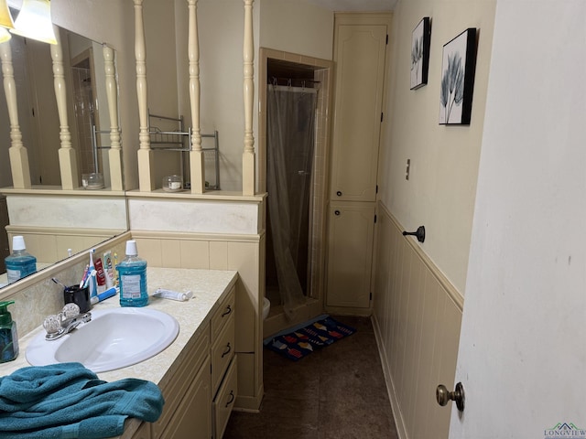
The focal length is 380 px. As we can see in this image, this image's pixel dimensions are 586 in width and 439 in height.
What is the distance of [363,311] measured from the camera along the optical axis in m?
3.34

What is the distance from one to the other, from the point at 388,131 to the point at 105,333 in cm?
232

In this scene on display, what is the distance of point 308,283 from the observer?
130 inches

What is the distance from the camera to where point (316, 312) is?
327 centimetres

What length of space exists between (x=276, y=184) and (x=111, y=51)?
1514 mm

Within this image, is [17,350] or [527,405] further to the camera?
[17,350]

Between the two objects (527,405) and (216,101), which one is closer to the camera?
(527,405)

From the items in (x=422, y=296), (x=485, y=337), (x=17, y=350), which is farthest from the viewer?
(x=422, y=296)

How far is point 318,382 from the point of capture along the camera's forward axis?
7.92ft

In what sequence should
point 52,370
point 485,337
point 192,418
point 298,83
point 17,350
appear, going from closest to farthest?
point 485,337, point 52,370, point 17,350, point 192,418, point 298,83

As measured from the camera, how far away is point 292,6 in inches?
103

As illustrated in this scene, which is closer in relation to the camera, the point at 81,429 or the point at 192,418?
the point at 81,429

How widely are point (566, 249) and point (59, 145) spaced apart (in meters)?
1.52

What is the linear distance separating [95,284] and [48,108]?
0.65 meters

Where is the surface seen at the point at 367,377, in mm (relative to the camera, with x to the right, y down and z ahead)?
(484, 1024, 2482)

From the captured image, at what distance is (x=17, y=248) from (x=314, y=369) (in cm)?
191

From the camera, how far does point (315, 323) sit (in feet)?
10.4

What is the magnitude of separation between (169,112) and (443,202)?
73.0 inches

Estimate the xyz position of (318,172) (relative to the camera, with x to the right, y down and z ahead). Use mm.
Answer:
(202, -378, 3074)

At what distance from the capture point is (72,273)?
1433 mm

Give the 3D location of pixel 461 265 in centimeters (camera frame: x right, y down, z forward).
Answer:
(54, 15, 121)

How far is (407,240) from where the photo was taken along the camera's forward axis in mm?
1993

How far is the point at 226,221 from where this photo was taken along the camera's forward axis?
1.88 metres
